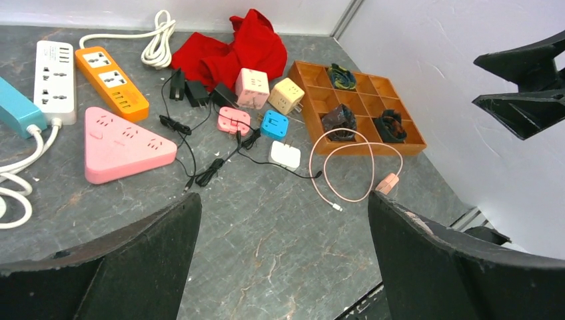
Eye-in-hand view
<question>Lateral offset direction of the teal power strip relative to the TCP: left or right?</question>
<answer>Left.</answer>
<question>If the end effector travels 50 cm straight along where it's pointed, does it stop short of the teal power strip?</question>
<answer>No.</answer>
